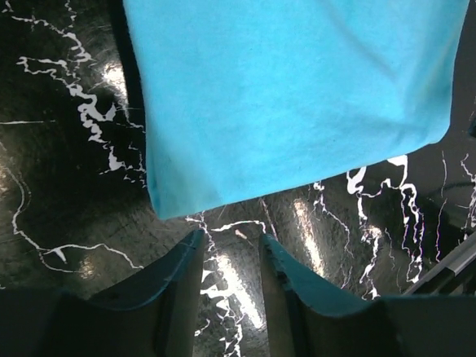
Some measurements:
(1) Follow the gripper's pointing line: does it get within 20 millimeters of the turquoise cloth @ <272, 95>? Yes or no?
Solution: no
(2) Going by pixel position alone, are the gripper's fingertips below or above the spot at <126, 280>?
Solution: above
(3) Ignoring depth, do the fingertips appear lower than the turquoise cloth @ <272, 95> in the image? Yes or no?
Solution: yes
